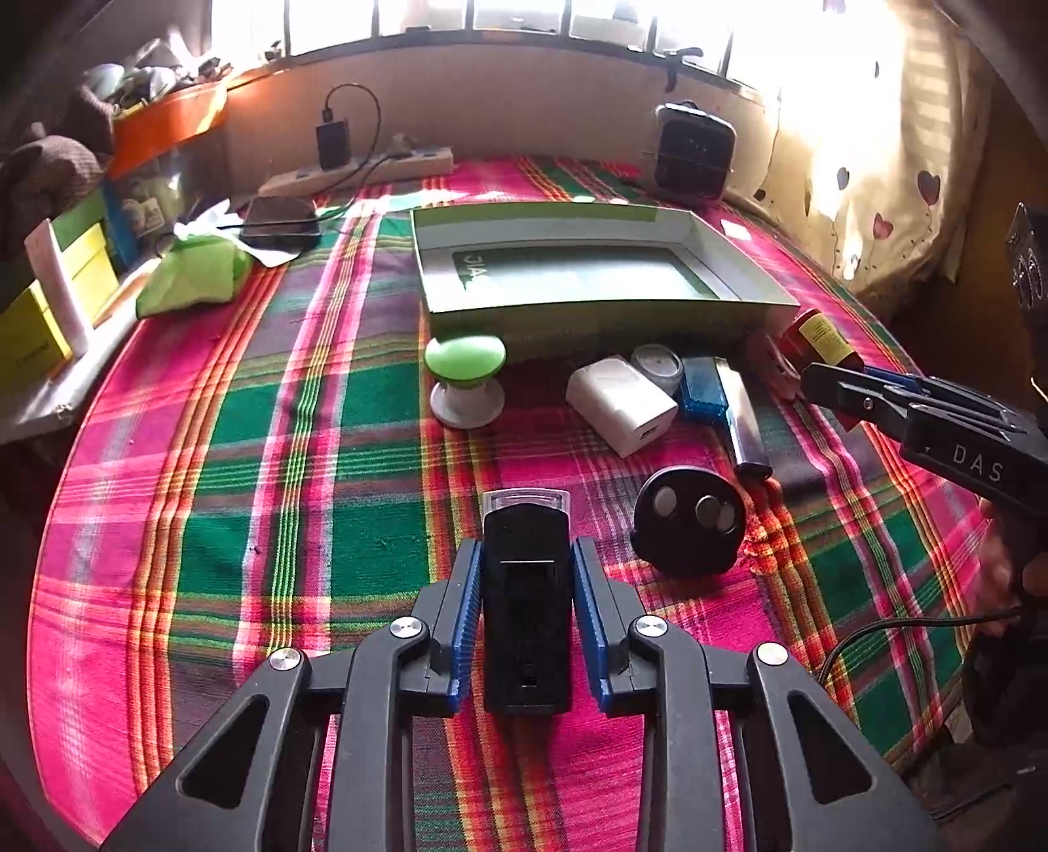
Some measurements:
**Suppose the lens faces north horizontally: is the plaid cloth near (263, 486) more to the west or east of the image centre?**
west

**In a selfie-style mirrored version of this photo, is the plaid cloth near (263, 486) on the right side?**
yes

